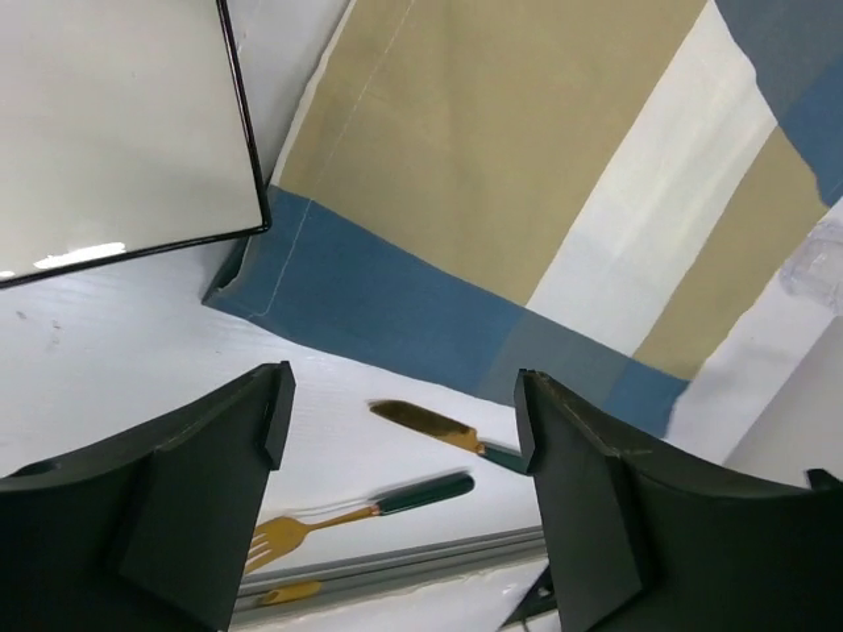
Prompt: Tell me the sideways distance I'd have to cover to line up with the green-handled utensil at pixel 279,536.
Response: 8.0 cm to the left

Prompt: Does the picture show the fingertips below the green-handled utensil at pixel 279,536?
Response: no

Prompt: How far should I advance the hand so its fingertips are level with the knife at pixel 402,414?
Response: ~7.9 cm

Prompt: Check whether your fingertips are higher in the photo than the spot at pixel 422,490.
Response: yes

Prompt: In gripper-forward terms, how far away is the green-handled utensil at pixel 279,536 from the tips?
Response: ~1.5 cm

